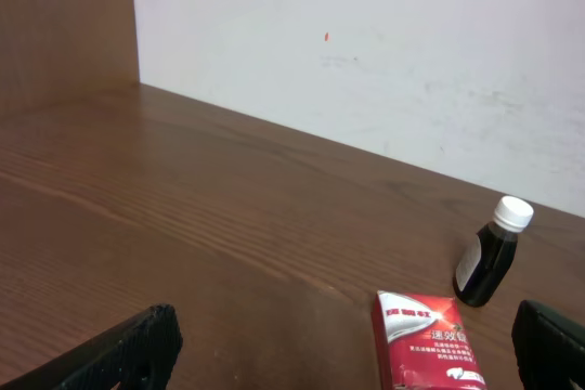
Swinging the camera to the right, is the white cap at <512, 211> lost from view earlier or later than the middle of the current shot?
A: earlier B: later
B
When listing objects in order starting from the image's right edge, does the white cap at <512, 211> come before or after the gripper?
A: before B: after
A
